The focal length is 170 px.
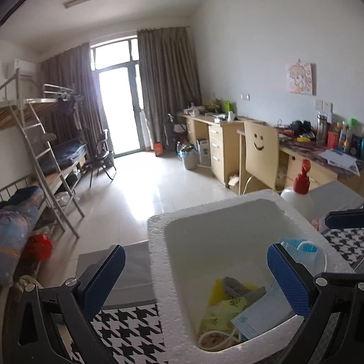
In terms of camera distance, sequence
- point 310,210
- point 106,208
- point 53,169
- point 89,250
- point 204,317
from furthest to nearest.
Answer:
point 53,169 → point 106,208 → point 89,250 → point 310,210 → point 204,317

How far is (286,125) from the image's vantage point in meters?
1.435

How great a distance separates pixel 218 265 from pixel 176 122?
10.576ft

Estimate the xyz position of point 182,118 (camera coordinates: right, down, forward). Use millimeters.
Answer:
(-12, -1214, 3152)

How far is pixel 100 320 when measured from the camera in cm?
20.9

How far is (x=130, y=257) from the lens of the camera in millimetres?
345

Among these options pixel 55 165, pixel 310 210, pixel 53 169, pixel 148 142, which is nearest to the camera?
pixel 310 210

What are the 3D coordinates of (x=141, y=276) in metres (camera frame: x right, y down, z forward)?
(-0.084, 0.185, 0.300)

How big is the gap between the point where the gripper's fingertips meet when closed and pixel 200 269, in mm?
143

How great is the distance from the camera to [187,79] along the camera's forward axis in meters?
3.181

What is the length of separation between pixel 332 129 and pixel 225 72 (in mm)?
1935

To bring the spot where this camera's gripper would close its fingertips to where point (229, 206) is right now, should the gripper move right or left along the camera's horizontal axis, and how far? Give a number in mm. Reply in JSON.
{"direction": "right", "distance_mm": 48}

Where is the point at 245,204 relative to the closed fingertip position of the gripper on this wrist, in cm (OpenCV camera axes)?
(7.0, -1.6, 7.9)

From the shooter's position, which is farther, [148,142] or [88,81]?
[148,142]

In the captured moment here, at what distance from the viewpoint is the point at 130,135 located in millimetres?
3551

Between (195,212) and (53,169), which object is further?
(53,169)

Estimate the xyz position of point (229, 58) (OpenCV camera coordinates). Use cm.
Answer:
(64.5, -182.0, 196.8)

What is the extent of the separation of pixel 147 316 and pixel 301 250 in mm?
257

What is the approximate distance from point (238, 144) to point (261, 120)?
47.5 centimetres

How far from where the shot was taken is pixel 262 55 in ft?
4.483

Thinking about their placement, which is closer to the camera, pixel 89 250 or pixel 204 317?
pixel 204 317

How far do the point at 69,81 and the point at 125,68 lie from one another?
3.911 feet

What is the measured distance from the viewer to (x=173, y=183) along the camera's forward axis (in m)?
2.282

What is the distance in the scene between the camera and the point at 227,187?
78.85 inches

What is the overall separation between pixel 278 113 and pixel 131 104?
289.1 centimetres

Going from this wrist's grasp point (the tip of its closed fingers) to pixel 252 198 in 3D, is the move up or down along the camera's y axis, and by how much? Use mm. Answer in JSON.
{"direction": "up", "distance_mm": 24}

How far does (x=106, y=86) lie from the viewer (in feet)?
9.731
